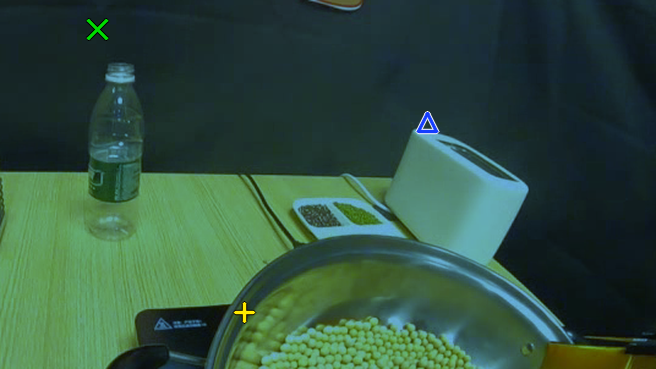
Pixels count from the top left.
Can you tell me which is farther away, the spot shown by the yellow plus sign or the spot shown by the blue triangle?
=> spot shown by the blue triangle
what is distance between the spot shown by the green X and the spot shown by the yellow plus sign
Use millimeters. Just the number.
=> 590
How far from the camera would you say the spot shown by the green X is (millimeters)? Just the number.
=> 512
